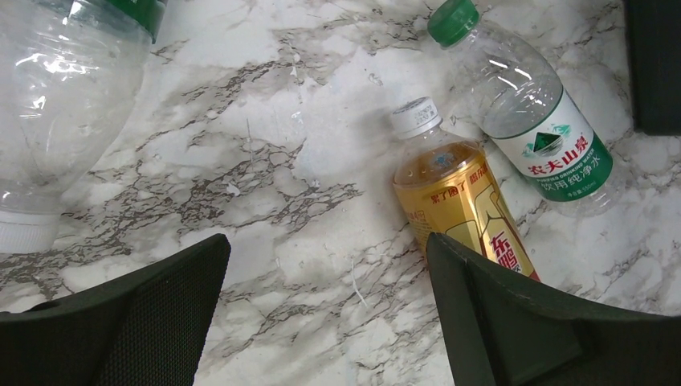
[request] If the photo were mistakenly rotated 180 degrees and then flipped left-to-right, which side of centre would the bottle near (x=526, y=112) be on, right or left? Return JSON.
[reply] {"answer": "right"}
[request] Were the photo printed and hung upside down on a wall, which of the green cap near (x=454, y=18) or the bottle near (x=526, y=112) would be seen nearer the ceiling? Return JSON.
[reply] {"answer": "the bottle"}
